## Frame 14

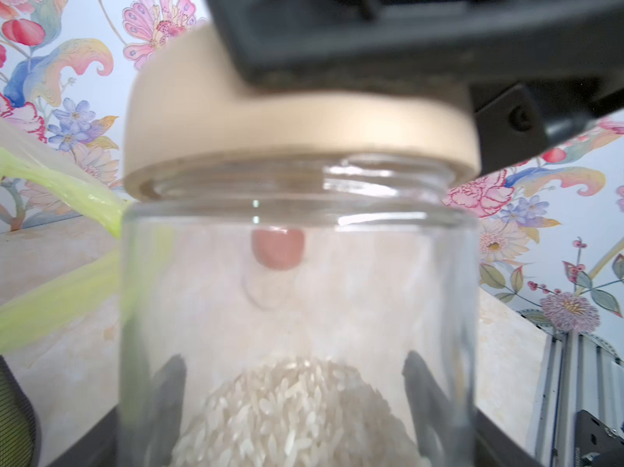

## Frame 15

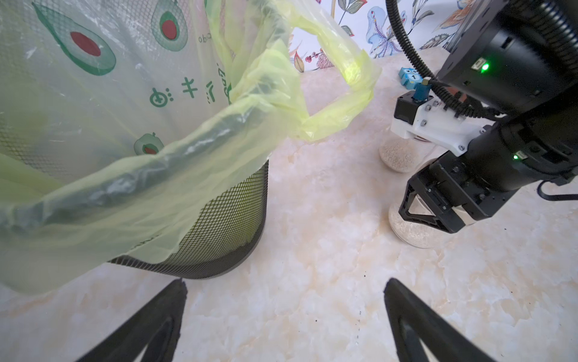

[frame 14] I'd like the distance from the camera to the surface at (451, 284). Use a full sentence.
The distance between the lens and the surface at (451, 284) is 6.9 cm.
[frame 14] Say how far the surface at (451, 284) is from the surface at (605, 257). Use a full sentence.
The vector from the surface at (451, 284) to the surface at (605, 257) has a length of 70.4 cm.
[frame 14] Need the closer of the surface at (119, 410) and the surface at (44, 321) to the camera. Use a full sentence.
Of the surface at (119, 410) and the surface at (44, 321), nearest the camera position is the surface at (119, 410).
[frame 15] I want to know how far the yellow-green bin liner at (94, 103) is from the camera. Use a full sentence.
From where the picture was taken, the yellow-green bin liner at (94, 103) is about 20.7 cm away.
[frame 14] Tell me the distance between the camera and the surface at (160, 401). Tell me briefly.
The surface at (160, 401) is at a depth of 7.4 cm.
